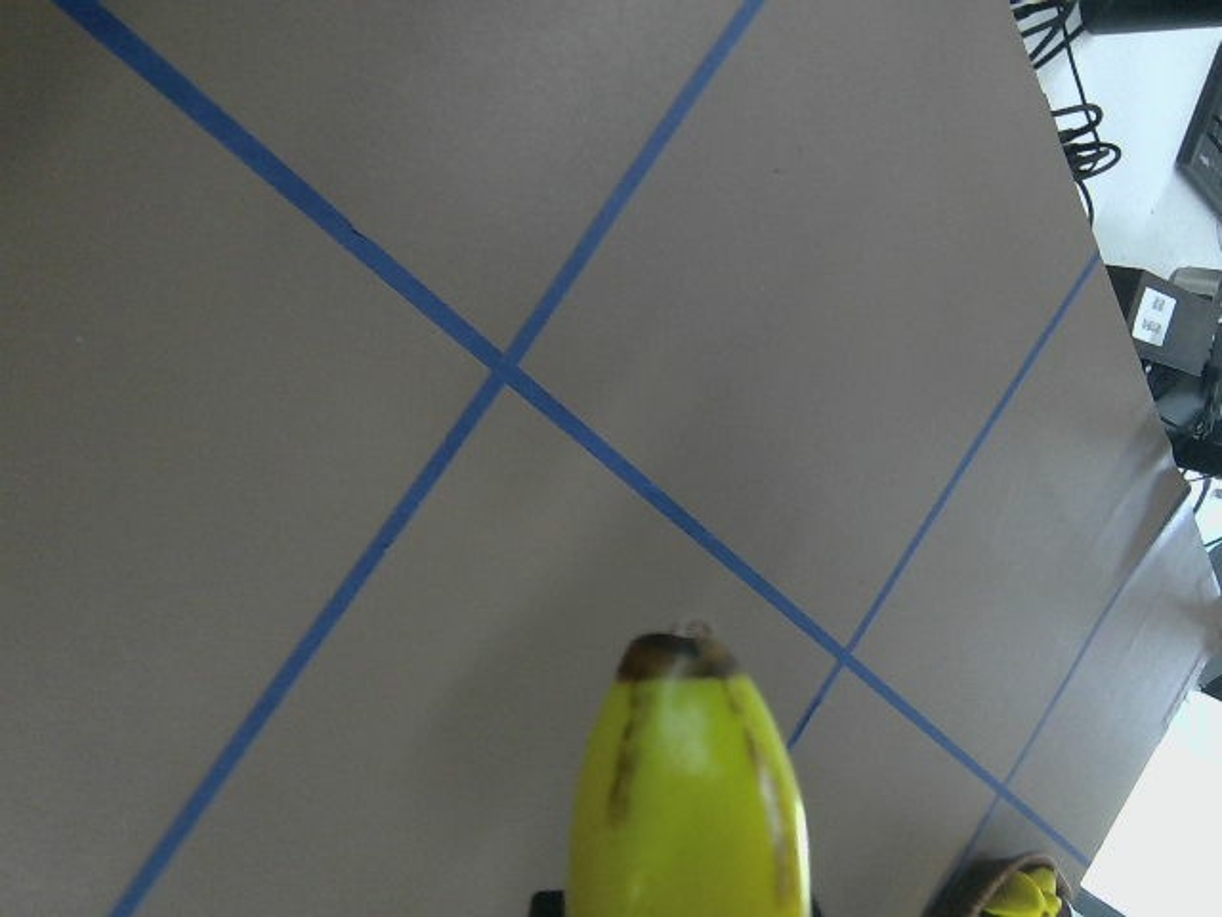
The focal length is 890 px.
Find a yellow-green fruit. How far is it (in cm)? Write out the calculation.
Pixel: (690, 822)
Opposite edges: (581, 775), (793, 775)
Size in pixels = 793 − 581 = 212 px
Actual size ≈ 3.0 cm
Distance from the camera = focal length × actual size / size in pixels = 890 × 3.0 / 212 = 12.6 cm
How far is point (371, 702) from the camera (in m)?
0.442
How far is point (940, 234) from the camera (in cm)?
60.2
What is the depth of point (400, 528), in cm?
42.3
